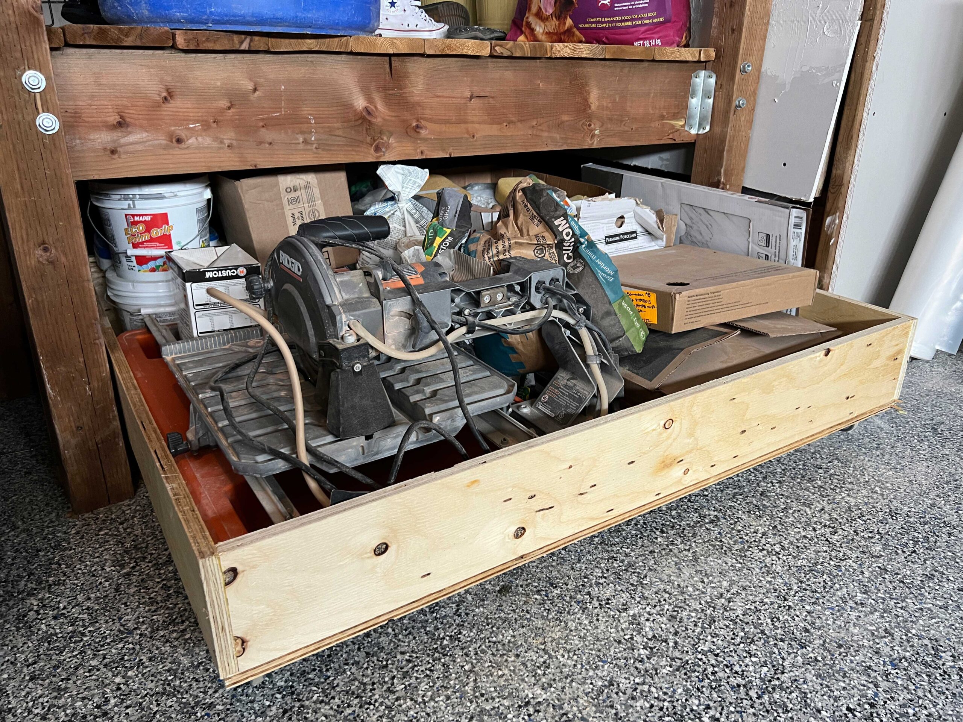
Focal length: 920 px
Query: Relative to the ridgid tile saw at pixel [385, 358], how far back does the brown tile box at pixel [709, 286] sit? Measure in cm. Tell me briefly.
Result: About 36 centimeters.
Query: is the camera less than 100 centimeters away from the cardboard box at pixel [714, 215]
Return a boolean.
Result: False
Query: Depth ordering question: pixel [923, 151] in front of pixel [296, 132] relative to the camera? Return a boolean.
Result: False
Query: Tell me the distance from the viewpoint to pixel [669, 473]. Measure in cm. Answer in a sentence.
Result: The camera is 147 centimeters from pixel [669, 473].
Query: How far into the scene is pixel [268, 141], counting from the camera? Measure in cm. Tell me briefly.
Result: Close to 165 centimeters.
